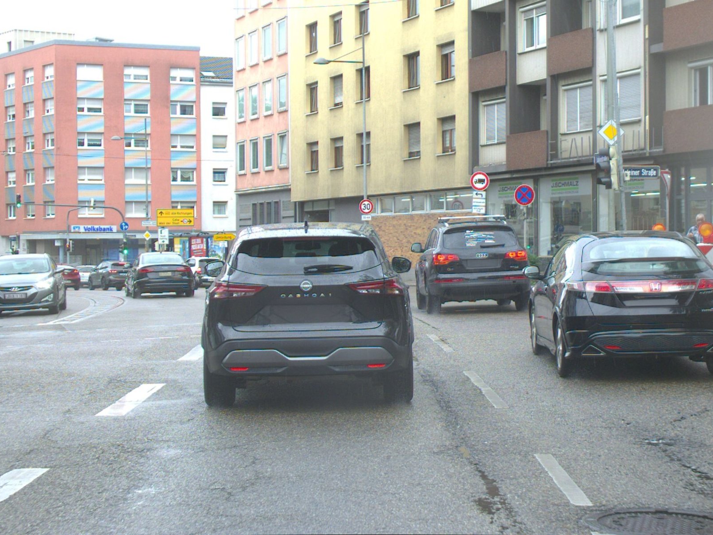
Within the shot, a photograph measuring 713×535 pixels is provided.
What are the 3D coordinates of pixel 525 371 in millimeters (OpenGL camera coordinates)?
(1802, -1103, -16285)

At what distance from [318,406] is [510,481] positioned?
3090 millimetres

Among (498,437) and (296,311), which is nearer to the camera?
(498,437)

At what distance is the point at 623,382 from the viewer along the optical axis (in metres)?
14.8

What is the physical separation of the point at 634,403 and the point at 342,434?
351cm

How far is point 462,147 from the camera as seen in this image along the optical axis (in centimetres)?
5756

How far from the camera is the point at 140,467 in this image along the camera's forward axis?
1029 cm

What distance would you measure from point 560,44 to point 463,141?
314 inches

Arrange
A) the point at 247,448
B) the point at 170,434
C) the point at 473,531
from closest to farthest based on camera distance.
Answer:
1. the point at 473,531
2. the point at 247,448
3. the point at 170,434

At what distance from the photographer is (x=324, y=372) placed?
12312 mm

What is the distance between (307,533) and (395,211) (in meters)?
56.9

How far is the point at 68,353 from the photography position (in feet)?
68.4

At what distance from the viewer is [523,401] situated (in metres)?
13.1

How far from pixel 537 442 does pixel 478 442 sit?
0.43m

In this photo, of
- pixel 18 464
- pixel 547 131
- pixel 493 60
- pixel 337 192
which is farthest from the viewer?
pixel 337 192

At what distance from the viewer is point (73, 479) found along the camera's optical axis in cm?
970

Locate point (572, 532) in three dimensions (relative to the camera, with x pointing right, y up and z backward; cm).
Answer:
(112, -137, -792)

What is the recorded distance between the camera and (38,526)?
8161 mm

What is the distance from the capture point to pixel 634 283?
565 inches

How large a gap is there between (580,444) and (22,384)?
285 inches

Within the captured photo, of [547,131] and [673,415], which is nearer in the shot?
[673,415]

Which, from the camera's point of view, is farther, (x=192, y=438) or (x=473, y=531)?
(x=192, y=438)

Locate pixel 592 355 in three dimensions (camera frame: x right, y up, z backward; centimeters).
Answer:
(222, -82, -1438)
